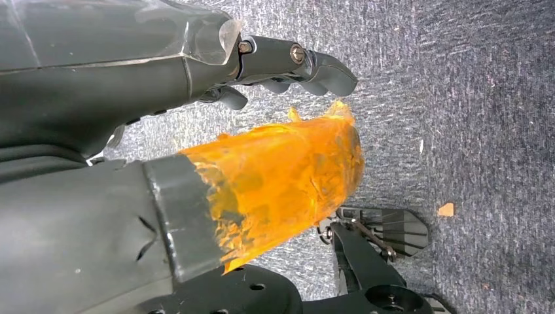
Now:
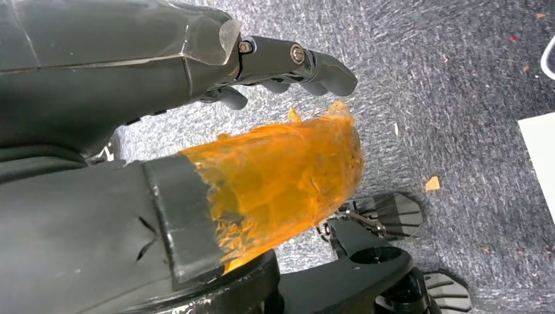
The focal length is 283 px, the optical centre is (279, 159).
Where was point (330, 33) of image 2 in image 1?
[373, 30]
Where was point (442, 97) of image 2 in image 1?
[479, 123]
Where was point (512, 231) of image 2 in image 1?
[518, 274]
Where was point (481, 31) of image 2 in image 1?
[540, 62]
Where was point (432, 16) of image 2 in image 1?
[489, 34]
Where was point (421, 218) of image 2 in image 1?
[426, 241]
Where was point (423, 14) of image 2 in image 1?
[480, 30]
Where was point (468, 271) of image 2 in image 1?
[461, 302]
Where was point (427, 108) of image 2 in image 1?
[459, 132]
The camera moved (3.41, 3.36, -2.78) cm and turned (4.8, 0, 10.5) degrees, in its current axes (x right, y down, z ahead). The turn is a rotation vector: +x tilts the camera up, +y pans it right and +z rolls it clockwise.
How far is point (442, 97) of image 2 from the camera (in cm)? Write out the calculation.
Same point in image 1: (479, 123)
Lens distortion: small
With the camera's turn undone = (479, 123) rotated by (-4.8, 0, -10.5) degrees = (469, 111)
Disparity in x = 469 - 442 = 27 px
Pixels from centre = 469 - 279 = 190 px
Depth = (focal length * move right - pixels from centre * move ahead) / disparity = (283 * 3.41 - 190 * (-2.78)) / 27 = (965.03 - (-528.2)) / 27 = 1493.23 / 27 = 55.3 cm
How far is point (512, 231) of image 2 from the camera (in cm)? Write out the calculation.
Same point in image 1: (518, 274)
Lens distortion: small
With the camera's turn undone = (518, 274) rotated by (-4.8, 0, -10.5) degrees = (545, 255)
Disparity in x = 545 - 512 = 33 px
Pixels from centre = 545 - 279 = 266 px
Depth = (focal length * move right - pixels from centre * move ahead) / disparity = (283 * 3.41 - 266 * (-2.78)) / 33 = (965.03 - (-739.48)) / 33 = 1704.51 / 33 = 51.7 cm
